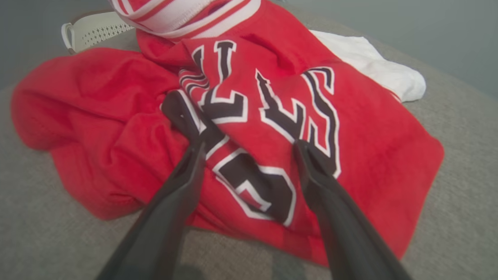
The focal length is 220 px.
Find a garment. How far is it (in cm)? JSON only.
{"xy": [362, 148], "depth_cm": 11.6}
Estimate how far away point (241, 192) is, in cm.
9.2
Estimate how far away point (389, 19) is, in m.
0.499
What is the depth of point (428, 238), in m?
0.118
